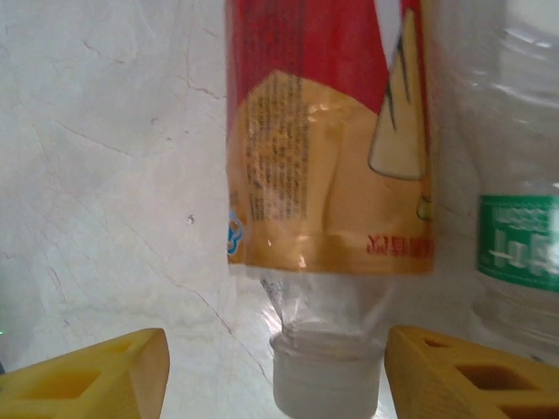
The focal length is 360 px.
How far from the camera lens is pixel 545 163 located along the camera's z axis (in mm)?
107

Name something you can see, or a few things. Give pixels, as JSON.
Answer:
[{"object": "red-and-gold-labelled clear plastic bottle", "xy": [329, 127]}]

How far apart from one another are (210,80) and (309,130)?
0.355 ft

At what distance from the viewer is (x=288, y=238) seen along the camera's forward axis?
0.086 meters

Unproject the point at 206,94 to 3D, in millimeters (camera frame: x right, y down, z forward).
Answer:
(-35, -56, 173)

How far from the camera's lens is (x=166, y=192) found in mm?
179

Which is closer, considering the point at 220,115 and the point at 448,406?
the point at 448,406

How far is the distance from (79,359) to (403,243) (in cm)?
7.3

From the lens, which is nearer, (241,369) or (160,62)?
(241,369)

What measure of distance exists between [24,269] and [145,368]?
214mm

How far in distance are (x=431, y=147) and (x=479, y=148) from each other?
0.130 feet

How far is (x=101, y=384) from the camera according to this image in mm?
63

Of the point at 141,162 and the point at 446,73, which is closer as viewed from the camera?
the point at 446,73

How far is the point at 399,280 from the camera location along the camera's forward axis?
0.123 metres

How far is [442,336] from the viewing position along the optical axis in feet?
0.269

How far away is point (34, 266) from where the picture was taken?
9.08 inches

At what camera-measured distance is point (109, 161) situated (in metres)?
0.203

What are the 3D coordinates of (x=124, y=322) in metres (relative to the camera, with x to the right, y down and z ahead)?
(-0.081, 0.059, 0.185)
